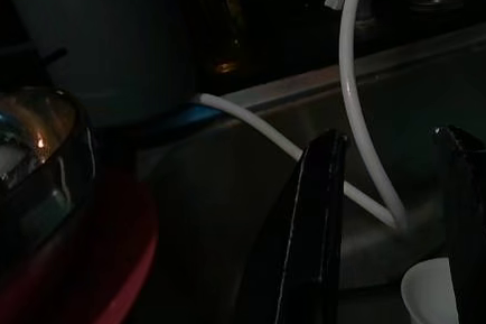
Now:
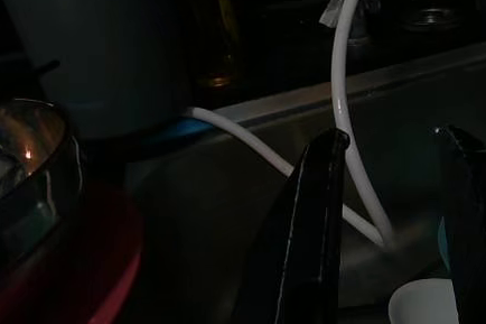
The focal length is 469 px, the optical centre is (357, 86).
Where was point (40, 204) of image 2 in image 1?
[55, 191]
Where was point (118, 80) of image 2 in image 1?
[125, 67]
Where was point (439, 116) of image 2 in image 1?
[447, 97]
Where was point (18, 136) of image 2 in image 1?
[29, 124]
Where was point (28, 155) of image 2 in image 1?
[40, 143]
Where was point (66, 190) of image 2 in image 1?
[80, 177]
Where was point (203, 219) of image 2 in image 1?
[214, 204]
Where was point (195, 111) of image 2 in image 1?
[203, 97]
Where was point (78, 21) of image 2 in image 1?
[83, 9]
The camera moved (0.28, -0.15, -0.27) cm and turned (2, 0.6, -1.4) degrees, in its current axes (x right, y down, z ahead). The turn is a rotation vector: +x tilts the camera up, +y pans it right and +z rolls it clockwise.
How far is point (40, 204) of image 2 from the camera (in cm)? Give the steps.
Match in image 1: (55, 191)
Lens distortion: small
Corrected for the turn = (55, 191) rotated by (-2, -0.6, 1.4) degrees = (43, 202)
Disparity in x = 43 - 40 = 3 px, too small to triangulate
Depth ≈ 17.3 cm
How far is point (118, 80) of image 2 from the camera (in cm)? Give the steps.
Match in image 1: (125, 67)
Lens distortion: small
Corrected for the turn = (125, 67) rotated by (-2, -0.6, 1.4) degrees = (119, 78)
Disparity in y = 78 - 80 = -2 px, too small to triangulate
Depth ≈ 35.5 cm
